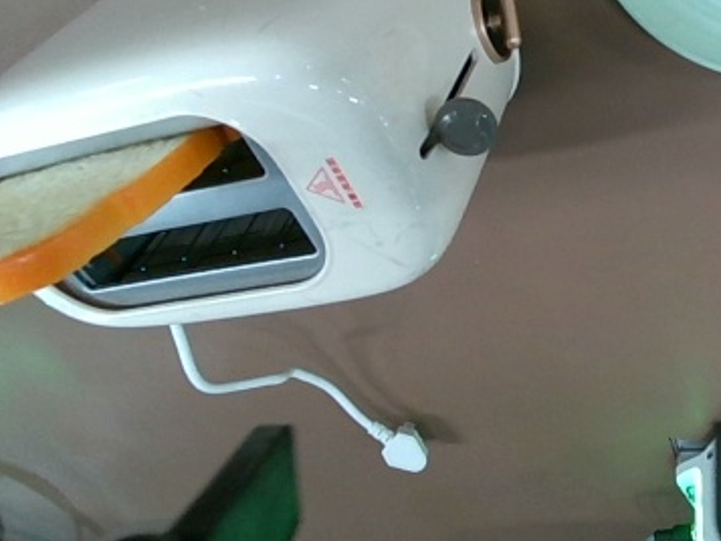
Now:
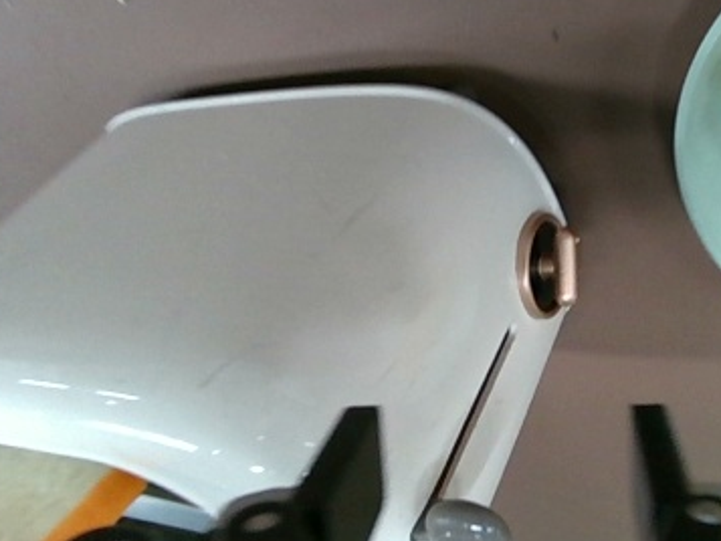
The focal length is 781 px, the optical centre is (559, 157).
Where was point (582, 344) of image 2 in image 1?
[526, 143]
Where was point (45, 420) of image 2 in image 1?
[133, 95]
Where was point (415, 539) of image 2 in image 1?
[425, 151]
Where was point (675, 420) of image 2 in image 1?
[612, 208]
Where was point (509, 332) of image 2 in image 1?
[473, 54]
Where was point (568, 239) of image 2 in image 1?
out of view
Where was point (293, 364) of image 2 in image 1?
[325, 18]
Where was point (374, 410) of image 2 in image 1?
on the gripper
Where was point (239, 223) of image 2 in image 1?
out of view
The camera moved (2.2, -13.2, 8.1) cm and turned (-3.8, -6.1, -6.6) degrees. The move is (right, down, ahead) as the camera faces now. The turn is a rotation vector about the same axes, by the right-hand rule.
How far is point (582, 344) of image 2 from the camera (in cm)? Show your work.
In image 1: (526, 143)
Lens distortion: small
With the camera's turn undone = (526, 143) rotated by (3.8, 6.1, 6.6) degrees = (614, 92)
Disparity in y = 92 - 344 = -252 px
Pixels from centre = 92 - 157 = -65 px
Depth = (focal length × move down - pixels from centre × move ahead) / disparity = (781 × (-13.2) - (-65) × 8.1) / (-252) = (-10309.2 - (-526.5)) / (-252) = -9782.7 / (-252) = 38.8 cm
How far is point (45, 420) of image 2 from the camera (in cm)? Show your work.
In image 1: (133, 95)
Lens distortion: too large to triangulate
Depth by eye ≈ 21.5 cm
